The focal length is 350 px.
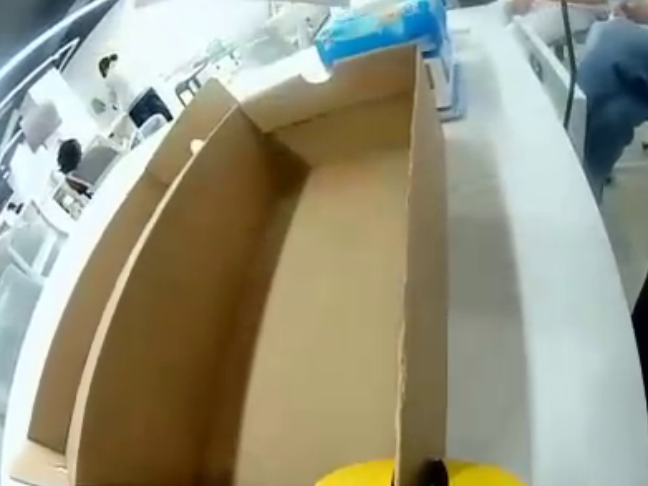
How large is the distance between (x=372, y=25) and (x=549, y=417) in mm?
288

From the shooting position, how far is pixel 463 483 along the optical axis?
0.229 feet

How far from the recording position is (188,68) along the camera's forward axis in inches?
131.17

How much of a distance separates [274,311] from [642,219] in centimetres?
130.9

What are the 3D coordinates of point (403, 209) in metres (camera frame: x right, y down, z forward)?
(0.052, -0.023, 0.231)

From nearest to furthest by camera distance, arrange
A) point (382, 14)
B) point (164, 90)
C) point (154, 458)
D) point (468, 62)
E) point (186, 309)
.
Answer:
point (154, 458) → point (186, 309) → point (382, 14) → point (468, 62) → point (164, 90)

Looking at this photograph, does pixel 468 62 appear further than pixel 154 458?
Yes

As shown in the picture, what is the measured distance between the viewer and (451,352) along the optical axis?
0.160 metres

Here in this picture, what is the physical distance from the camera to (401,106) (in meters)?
0.253

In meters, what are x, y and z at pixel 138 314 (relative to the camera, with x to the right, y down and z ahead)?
(-0.104, 0.033, 0.172)

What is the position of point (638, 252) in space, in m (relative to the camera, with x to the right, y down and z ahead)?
(1.011, -0.019, 0.810)

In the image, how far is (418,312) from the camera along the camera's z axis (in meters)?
0.113

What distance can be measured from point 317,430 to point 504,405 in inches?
3.75

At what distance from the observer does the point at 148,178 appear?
1.183 feet

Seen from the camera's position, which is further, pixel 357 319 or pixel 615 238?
pixel 615 238

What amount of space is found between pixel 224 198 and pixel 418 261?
0.176 metres

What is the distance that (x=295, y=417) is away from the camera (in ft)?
0.568

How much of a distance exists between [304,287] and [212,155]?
0.121 metres

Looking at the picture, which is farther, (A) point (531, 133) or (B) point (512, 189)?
(A) point (531, 133)

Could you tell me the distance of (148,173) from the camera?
0.361m

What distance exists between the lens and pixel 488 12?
1.584 ft

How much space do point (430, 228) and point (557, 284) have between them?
3.13 inches

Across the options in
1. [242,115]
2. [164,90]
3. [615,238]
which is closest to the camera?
[242,115]
